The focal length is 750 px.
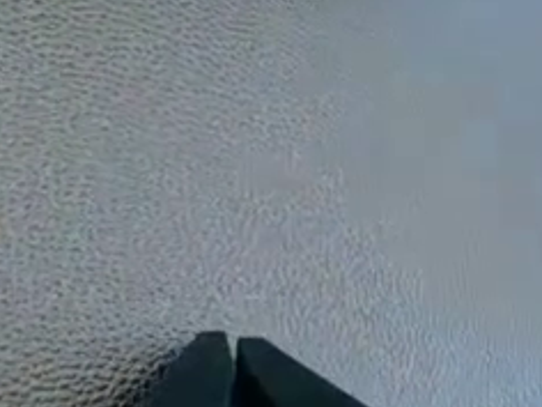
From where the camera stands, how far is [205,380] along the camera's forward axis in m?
0.086

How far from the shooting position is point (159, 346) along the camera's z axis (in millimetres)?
110

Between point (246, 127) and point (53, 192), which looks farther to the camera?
point (246, 127)

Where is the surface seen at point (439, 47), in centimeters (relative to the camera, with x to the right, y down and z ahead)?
(3.7, -3.5, 17.4)

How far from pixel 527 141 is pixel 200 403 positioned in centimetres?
12.8

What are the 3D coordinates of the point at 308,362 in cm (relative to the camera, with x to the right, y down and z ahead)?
(0.6, 2.7, 12.5)

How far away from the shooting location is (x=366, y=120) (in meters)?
0.152

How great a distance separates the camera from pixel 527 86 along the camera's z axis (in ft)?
0.622

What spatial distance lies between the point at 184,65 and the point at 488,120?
7.9cm

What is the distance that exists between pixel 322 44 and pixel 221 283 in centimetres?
5.7

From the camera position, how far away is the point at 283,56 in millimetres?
145

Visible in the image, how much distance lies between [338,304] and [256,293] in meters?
0.018

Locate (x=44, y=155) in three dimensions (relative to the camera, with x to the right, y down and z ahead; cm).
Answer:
(-3.4, -0.7, 10.8)

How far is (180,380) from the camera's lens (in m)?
0.085

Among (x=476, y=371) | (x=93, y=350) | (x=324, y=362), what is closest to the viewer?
(x=93, y=350)

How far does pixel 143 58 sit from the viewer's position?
0.409 feet

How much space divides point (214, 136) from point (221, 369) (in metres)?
0.049

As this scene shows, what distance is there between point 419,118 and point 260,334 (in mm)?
65

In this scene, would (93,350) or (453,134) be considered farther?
(453,134)

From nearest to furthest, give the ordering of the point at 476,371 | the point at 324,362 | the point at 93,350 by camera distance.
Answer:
the point at 93,350
the point at 324,362
the point at 476,371

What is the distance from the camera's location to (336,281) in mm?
134

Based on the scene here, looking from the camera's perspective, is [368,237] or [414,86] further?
[414,86]

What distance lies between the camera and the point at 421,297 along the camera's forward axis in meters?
0.145
